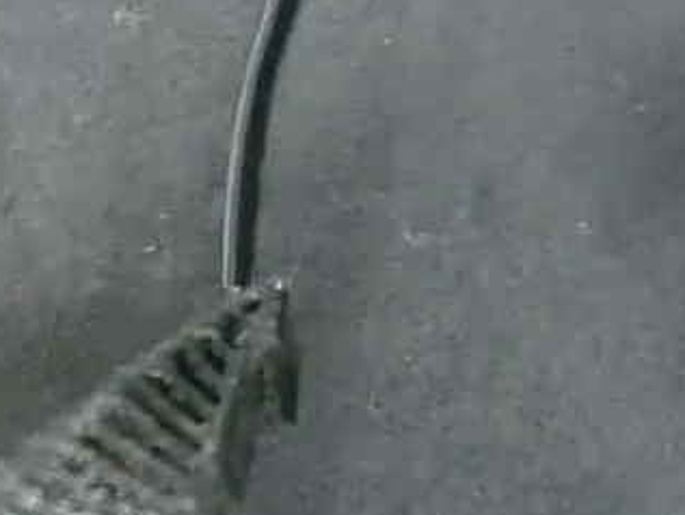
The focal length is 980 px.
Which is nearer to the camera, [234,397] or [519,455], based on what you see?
[234,397]

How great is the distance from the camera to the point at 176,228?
19.8 cm

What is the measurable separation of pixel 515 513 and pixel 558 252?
5.1 cm

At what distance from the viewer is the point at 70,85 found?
0.646 ft

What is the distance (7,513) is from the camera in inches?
3.56

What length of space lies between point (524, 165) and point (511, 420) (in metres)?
0.05

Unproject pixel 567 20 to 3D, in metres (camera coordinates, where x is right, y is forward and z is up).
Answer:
(0.040, 0.170, 0.042)

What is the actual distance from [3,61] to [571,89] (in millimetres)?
114

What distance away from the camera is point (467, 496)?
0.632 feet

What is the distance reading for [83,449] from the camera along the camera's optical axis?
98 millimetres

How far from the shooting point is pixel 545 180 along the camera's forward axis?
0.579ft

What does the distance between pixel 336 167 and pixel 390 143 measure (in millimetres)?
12

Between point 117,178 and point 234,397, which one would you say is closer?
point 234,397

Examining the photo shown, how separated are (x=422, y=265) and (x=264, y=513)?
2.44 inches

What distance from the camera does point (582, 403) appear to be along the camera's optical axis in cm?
18.3

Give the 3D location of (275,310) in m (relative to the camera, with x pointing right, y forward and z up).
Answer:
(-0.008, 0.121, -0.006)

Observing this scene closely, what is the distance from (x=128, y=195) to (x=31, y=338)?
0.04 meters

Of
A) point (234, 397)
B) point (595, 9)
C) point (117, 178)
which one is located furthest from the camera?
point (117, 178)

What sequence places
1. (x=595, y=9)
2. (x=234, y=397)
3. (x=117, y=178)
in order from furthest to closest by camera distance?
(x=117, y=178)
(x=595, y=9)
(x=234, y=397)

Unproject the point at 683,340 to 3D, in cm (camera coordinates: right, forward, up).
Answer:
(6.1, 17.6, -1.5)

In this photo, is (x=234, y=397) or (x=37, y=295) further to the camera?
(x=37, y=295)

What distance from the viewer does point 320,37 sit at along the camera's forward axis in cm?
18.2

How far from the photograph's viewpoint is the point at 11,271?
0.21m
